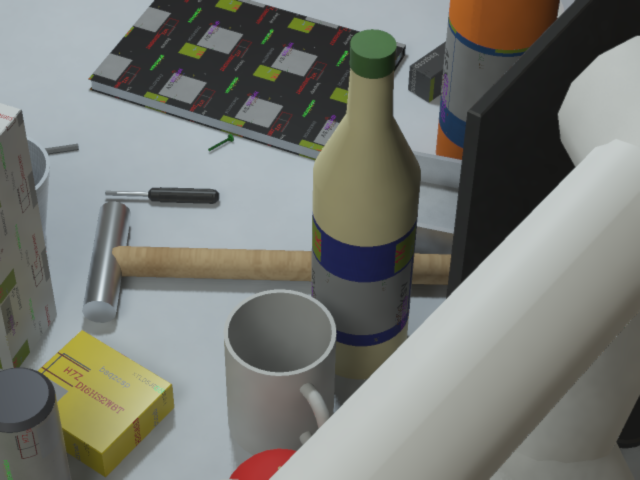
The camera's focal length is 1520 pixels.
1. Estimate the depth separation of the book located at (x=236, y=70) relative to the bottle located at (x=366, y=215). Answer in inches. Tell me briefly.
14.2 in.
2. What's the camera depth reading for the mug located at (x=279, y=346)? Answer in inches. Tell me briefly.
Looks like 45.0 in.
3. Could you estimate how far the hammer located at (x=199, y=264) is from the camera? Answer in inches. Answer in a sentence.
I'd estimate 48.2 in.
4. Relative to the camera, is point (x=238, y=59) nearer than point (x=617, y=207)? Write 1 for yes and 0 for no.
0
5. Could you tell me how far apart the book located at (x=236, y=70) and the bottle located at (x=366, y=215) really are? Answer in inches. Tell me briefly.
Looks like 15.9 in.
6. What's the straight distance from point (x=235, y=404) over to the mug located at (x=279, y=346)? Answer in inches. Tell me briefly.
Somewhere around 2.7 in.
